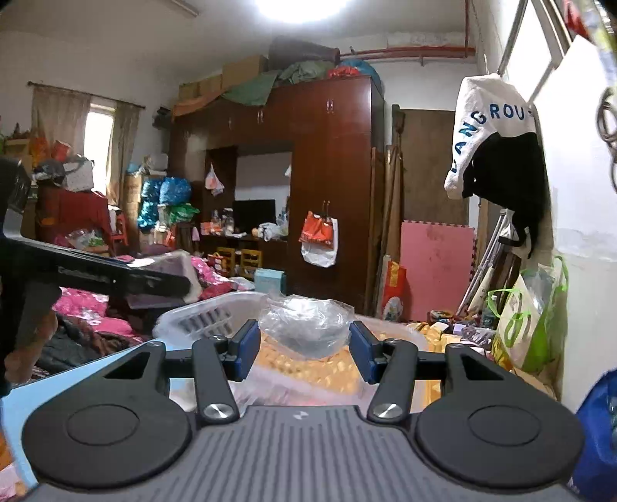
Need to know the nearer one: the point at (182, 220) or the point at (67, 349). the point at (67, 349)
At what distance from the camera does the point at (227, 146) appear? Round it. 10 feet
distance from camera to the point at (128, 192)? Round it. 11 feet
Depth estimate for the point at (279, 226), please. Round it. 10 feet
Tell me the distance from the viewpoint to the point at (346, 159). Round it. 8 feet
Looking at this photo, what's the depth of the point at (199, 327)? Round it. 1 foot
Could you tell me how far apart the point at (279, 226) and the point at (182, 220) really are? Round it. 4 feet
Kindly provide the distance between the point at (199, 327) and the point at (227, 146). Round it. 10 feet
